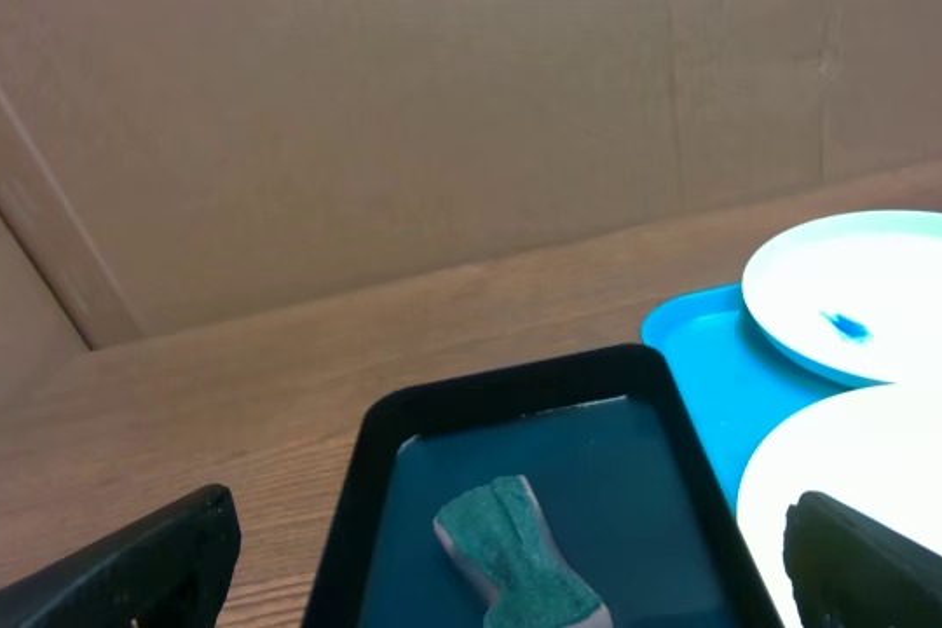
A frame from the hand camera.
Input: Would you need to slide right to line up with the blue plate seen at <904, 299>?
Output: Yes.
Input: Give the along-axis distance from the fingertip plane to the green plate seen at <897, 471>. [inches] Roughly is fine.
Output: 5 in.
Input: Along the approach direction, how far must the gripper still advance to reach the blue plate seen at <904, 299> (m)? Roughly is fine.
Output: 0.27 m.
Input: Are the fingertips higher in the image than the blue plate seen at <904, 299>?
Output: No.
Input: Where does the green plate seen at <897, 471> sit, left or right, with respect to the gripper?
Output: Right.
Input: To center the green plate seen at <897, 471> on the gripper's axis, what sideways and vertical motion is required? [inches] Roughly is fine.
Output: Right: 7 in, down: 4 in.
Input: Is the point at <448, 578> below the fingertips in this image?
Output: Yes.
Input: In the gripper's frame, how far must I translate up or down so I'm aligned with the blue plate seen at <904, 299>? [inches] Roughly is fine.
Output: Down: 3 in.
